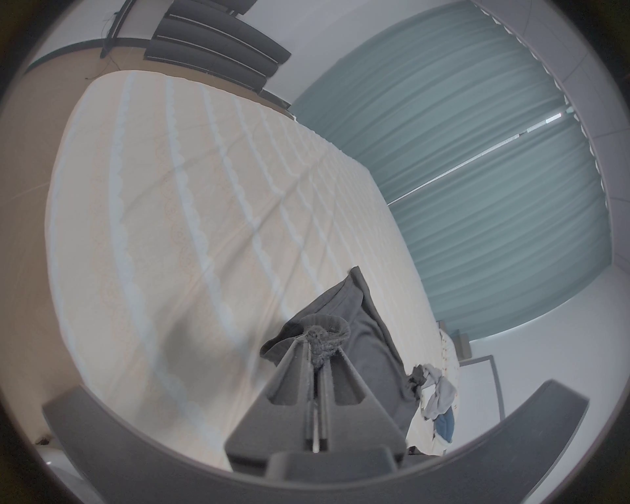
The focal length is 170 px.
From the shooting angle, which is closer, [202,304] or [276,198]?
[202,304]

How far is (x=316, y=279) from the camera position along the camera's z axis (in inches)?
10.60

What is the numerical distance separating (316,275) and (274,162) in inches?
8.99

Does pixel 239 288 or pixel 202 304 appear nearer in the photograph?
pixel 202 304

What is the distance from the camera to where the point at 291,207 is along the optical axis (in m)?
0.289

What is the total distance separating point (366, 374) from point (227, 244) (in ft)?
1.033

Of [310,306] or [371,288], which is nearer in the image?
[310,306]

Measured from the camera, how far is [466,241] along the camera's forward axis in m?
1.158

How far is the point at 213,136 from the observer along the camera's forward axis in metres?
0.209

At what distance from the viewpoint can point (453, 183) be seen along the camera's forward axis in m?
1.108

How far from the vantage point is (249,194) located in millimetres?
227

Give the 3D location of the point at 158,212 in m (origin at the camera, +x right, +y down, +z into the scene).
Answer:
(-0.152, -0.039, 0.128)

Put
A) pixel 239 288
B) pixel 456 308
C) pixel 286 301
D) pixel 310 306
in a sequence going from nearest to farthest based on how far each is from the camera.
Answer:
pixel 239 288 < pixel 286 301 < pixel 310 306 < pixel 456 308

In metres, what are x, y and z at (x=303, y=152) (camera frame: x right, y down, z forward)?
(-0.029, -0.269, 0.421)

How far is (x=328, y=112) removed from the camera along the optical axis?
1.488 m

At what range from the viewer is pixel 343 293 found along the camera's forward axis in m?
0.297

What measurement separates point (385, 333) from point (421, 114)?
1727mm

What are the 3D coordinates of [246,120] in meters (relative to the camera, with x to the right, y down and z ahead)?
(-0.142, -0.275, 0.286)

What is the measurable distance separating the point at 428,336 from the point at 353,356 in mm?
846

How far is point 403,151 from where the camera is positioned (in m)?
1.251

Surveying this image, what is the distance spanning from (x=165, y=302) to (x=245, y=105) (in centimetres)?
43.2

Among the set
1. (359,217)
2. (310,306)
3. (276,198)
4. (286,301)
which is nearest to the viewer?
(286,301)

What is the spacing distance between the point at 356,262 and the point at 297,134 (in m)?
0.409
